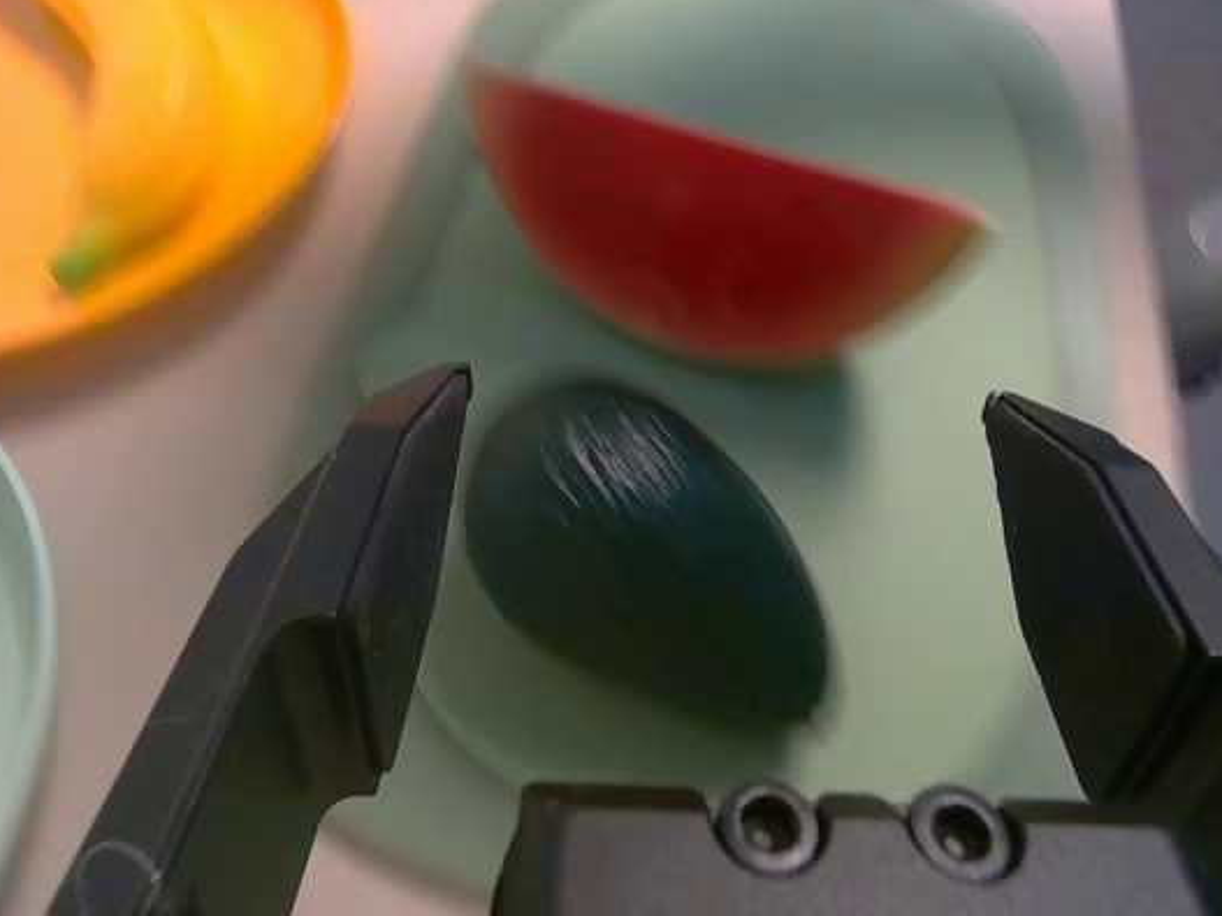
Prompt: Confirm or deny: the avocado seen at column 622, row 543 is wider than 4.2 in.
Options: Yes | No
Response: No

